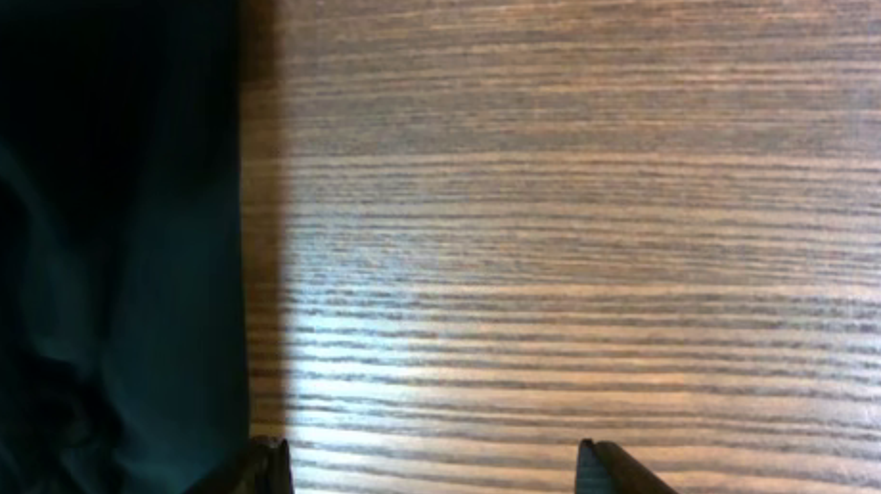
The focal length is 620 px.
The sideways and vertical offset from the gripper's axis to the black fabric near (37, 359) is 5 in left and 2 in down.
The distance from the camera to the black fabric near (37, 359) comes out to 8 in.
